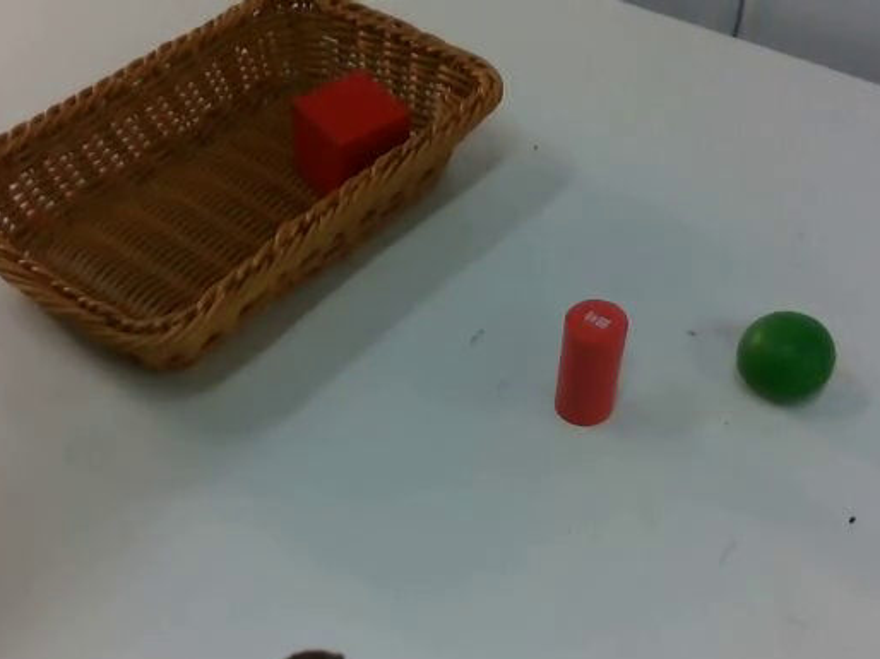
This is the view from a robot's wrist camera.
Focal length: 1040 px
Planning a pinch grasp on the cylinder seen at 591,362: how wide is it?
Roughly 2.8 centimeters.
